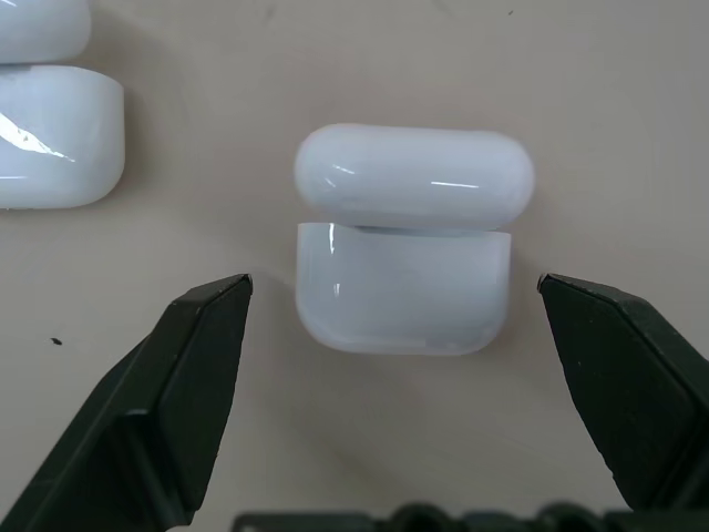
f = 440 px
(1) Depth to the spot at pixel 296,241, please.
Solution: The camera is 4.1 inches from the spot at pixel 296,241.
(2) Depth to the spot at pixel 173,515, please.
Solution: The camera is 2.6 inches from the spot at pixel 173,515.
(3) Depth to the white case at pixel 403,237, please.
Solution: The camera is 3.7 inches from the white case at pixel 403,237.
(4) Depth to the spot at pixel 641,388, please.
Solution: The camera is 2.7 inches from the spot at pixel 641,388.
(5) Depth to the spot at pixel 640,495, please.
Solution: The camera is 2.7 inches from the spot at pixel 640,495.
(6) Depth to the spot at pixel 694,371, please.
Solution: The camera is 2.4 inches from the spot at pixel 694,371.
